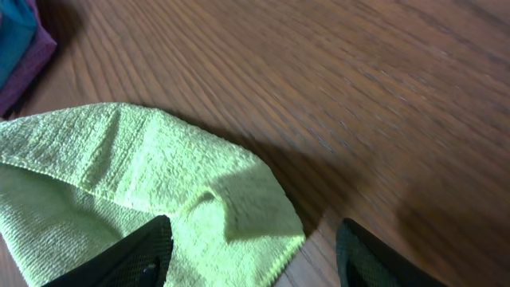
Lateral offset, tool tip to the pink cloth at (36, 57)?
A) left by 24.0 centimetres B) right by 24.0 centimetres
A)
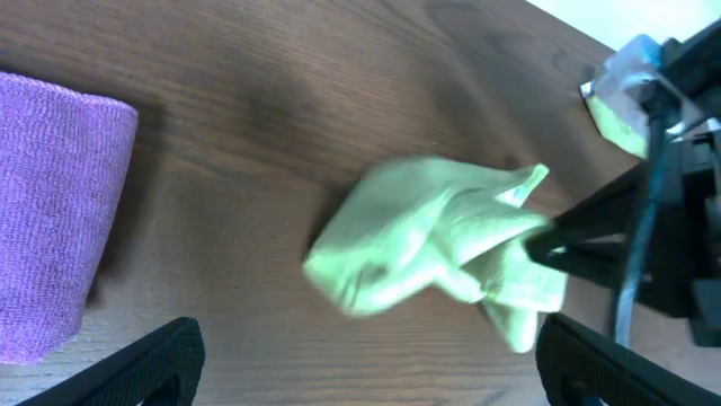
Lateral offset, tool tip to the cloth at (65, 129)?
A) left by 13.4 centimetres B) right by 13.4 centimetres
A)
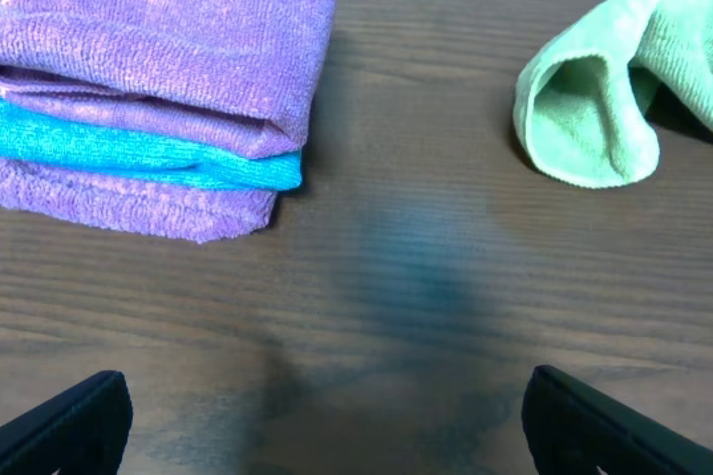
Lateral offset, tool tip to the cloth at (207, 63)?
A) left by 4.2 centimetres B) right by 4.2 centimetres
A)
